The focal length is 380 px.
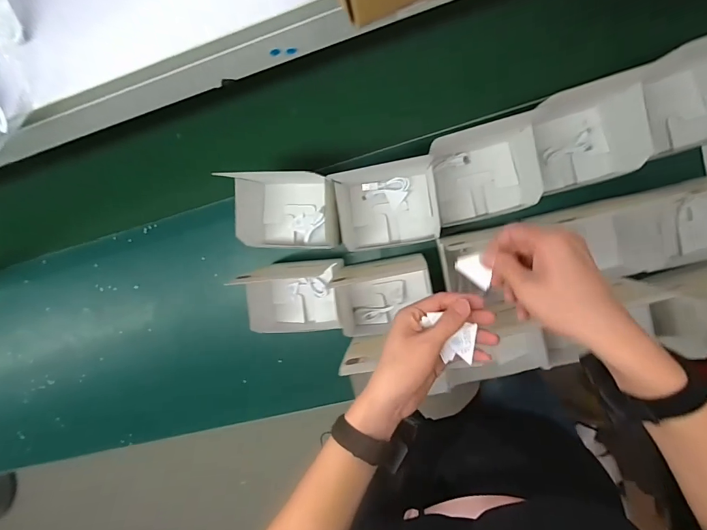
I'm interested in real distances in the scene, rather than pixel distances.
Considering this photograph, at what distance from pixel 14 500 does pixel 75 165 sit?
70.75 inches

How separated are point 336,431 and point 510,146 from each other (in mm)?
525

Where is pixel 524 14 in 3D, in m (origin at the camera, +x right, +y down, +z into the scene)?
(0.319, -0.468, 0.712)

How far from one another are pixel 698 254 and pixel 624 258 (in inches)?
3.81

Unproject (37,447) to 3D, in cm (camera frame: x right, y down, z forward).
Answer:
(-76.6, 44.2, 92.4)

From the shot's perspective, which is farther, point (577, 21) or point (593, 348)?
point (577, 21)

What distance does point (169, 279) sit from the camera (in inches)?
31.96

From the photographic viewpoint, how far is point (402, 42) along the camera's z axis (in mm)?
781

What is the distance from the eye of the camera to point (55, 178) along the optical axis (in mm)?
1296

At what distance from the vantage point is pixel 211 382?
3.213 ft

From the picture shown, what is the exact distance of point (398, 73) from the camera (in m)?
0.816

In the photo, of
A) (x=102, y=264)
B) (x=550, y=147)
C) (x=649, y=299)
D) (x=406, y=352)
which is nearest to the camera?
(x=406, y=352)

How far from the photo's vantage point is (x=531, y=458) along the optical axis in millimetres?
520

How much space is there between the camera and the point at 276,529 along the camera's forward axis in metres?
0.374

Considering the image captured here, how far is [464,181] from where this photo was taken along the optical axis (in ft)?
2.133

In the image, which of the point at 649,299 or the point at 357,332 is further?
the point at 357,332

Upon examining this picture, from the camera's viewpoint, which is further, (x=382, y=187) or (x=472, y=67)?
(x=472, y=67)

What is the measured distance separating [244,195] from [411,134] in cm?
44.6

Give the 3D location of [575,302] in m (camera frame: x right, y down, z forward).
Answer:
(0.192, 0.032, 0.330)

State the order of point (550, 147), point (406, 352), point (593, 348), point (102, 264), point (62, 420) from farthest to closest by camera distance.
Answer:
point (62, 420), point (102, 264), point (550, 147), point (406, 352), point (593, 348)

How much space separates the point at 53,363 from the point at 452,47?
109.0cm

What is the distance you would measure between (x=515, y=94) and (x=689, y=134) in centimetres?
30.6

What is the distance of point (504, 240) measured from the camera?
0.385 metres
